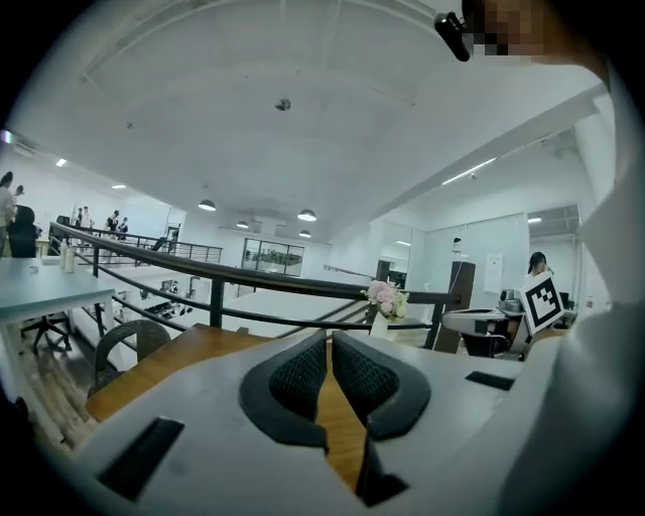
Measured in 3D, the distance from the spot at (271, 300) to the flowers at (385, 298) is 1949 millimeters.
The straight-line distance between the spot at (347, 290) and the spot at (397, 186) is 1866 millimeters.
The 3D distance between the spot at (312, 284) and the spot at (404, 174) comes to 1950 millimeters.
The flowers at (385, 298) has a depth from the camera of 558 millimeters.
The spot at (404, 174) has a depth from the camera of 1759 millimeters.
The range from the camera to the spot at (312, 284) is 755 millimeters.
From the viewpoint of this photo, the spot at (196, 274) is 660 millimeters away.
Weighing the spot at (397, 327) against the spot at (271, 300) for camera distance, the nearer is the spot at (397, 327).
